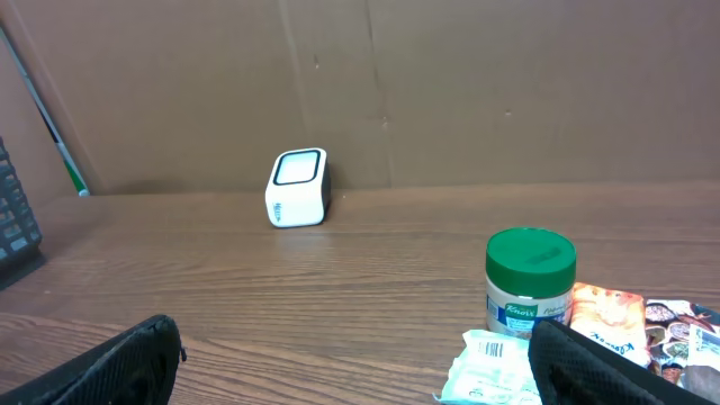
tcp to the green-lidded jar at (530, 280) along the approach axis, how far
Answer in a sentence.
Only counting the approach direction, the green-lidded jar at (530, 280) is forward of the fingertip plane by 0.145 m.

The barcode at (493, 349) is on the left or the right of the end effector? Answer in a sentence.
The barcode at (493, 349) is positioned to the gripper's right.

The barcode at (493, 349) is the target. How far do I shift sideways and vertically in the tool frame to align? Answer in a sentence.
To center the barcode at (493, 349) on the tool axis, the gripper moves 0.106 m right and 0.152 m down.

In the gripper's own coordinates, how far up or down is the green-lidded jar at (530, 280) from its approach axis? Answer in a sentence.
In the gripper frame, the vertical correction needed to align with the green-lidded jar at (530, 280) is 0.091 m down.

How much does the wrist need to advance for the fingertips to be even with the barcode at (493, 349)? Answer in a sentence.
The remaining forward travel before the fingers are even with the barcode at (493, 349) is 0.139 m.

